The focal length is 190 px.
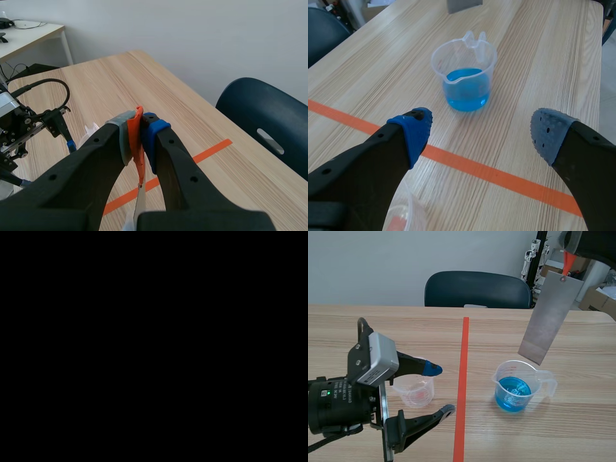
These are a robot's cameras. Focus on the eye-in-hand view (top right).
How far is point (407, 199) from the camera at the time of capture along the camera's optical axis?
0.791ft

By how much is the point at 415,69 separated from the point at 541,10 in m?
0.374

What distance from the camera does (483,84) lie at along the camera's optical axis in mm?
279

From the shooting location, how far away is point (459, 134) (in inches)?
11.60

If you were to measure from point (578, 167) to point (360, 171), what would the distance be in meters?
0.096

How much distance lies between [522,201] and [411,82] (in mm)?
286

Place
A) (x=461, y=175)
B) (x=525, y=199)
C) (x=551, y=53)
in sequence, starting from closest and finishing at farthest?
(x=525, y=199) → (x=461, y=175) → (x=551, y=53)

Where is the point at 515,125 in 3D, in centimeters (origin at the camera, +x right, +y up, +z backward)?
(8.1, -1.1, -29.4)

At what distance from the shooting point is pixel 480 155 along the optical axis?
10.63 inches

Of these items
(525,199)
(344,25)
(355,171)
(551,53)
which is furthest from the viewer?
(344,25)

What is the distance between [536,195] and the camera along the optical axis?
23.1 cm

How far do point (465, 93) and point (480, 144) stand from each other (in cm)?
7.9

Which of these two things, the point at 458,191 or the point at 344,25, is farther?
the point at 344,25

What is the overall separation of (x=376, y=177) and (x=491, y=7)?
57.8 centimetres

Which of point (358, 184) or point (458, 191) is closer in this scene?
point (358, 184)

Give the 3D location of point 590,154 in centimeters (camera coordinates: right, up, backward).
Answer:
(5.5, -1.5, -8.1)

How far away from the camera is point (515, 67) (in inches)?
14.67

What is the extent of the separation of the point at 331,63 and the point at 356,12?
1.778 metres

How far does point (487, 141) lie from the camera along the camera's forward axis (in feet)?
0.926

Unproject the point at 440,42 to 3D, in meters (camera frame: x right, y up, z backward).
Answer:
(-0.056, 0.182, -0.450)

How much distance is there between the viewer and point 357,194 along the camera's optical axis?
72 millimetres

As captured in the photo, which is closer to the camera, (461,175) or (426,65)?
(461,175)

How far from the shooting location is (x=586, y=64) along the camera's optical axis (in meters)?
0.360
